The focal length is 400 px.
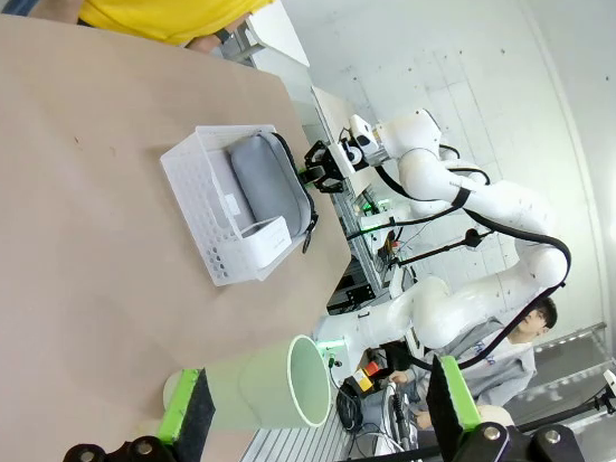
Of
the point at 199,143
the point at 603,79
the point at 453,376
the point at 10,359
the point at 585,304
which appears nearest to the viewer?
the point at 453,376

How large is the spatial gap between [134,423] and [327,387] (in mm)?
197

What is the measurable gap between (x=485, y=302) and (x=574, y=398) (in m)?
3.053

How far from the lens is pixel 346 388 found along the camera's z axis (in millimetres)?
1177

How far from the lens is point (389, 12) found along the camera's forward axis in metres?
3.212

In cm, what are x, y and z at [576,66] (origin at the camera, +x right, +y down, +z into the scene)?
(215.5, -136.5, 258.1)

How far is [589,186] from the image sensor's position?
9.882ft

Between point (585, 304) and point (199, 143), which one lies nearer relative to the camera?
point (199, 143)

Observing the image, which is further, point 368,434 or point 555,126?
point 555,126

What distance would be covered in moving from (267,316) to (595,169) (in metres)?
3.446

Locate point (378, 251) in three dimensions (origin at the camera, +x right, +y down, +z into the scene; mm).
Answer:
(431, 119, 2441)

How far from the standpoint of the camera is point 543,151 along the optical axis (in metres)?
3.111

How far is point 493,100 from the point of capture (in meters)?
3.154

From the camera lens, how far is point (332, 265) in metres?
1.036

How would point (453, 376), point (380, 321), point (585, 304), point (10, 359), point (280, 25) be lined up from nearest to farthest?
point (453, 376) → point (10, 359) → point (380, 321) → point (280, 25) → point (585, 304)

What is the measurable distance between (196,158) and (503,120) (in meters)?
3.367

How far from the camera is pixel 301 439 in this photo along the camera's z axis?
2.892ft

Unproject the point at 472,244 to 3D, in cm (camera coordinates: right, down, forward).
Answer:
(108.3, 7.5, 251.7)

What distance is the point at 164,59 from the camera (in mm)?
602

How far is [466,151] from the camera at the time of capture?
3.363 m

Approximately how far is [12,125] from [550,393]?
4106mm

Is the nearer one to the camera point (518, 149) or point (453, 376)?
point (453, 376)

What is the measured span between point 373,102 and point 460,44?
952 mm
